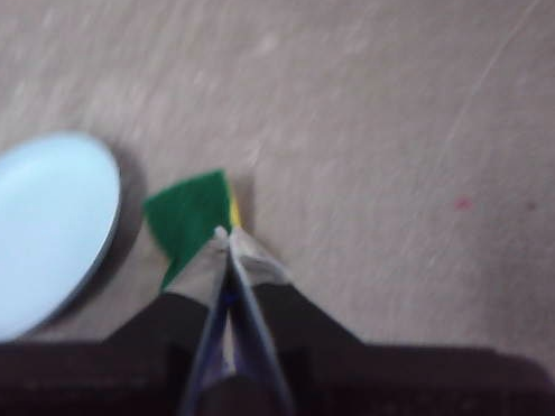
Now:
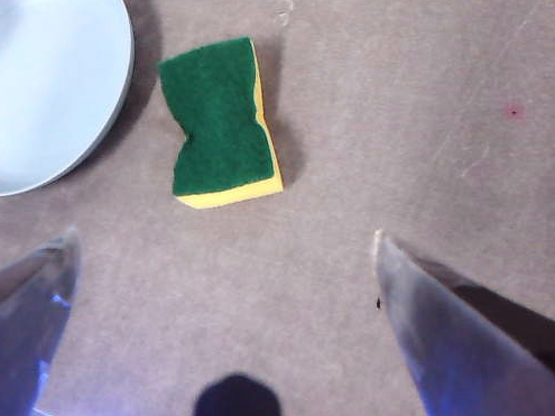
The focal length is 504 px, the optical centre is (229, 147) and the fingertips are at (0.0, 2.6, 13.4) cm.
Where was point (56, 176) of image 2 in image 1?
[43, 320]
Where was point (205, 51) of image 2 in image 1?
[184, 185]
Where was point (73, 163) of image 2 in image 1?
[60, 304]
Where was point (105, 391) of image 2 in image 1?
out of view
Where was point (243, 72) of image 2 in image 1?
[219, 196]
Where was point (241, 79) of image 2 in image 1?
[217, 202]
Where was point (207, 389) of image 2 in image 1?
out of view
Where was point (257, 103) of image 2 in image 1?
[235, 223]
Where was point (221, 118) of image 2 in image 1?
[202, 237]
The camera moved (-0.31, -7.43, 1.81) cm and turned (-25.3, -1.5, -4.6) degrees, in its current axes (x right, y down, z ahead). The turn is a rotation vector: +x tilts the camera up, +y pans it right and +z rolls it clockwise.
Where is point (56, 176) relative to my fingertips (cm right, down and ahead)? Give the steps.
Match in image 1: (43, 320)
Lens distortion: small
Without the rotation = (43, 320) rotated by (25.3, 1.5, 4.6) degrees = (62, 77)
Disparity in y = 77 - 176 = -99 px
Pixels from centre = 77 - 147 = -70 px
Depth = (focal length * move down - pixels from centre * move ahead) / disparity = (504 * (-7.43) - (-70) * 1.81) / (-99) = (-3744.72 - (-126.7)) / (-99) = -3618.02 / (-99) = 36.5 cm
Right of the camera = (x - centre x) * depth / focal length = (56 - 229) * 36.5 / 504 = -12.5 cm
Down from the camera = (y - centre y) * depth / focal length = (176 - 147) * 36.5 / 504 = 2.1 cm
Offset = (right, down, depth) - fingertips = (-12.5, 2.1, 36.5) - (0.0, 2.6, 13.4) = (-12.5, -0.5, 23.1) cm
Is that point where the fingertips would close? no
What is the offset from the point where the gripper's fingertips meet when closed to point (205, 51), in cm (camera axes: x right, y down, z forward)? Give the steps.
Match in image 1: (184, 185)
Lens distortion: small
Without the rotation = (184, 185) rotated by (25.3, 1.5, 4.6) degrees = (201, -50)
Disparity in y = -50 - 51 = -101 px
Pixels from centre = -50 - 147 = -197 px
Depth = (focal length * move down - pixels from centre * move ahead) / disparity = (504 * (-7.43) - (-197) * 1.81) / (-101) = (-3744.72 - (-356.57)) / (-101) = -3388.15 / (-101) = 33.5 cm
Right of the camera = (x - centre x) * depth / focal length = (205 - 229) * 33.5 / 504 = -1.6 cm
Down from the camera = (y - centre y) * depth / focal length = (51 - 147) * 33.5 / 504 = -6.4 cm
Offset = (right, down, depth) - fingertips = (-1.6, -6.4, 33.5) - (0.0, 2.6, 13.4) = (-1.6, -9.0, 20.1) cm
Is that point where the fingertips would close? no
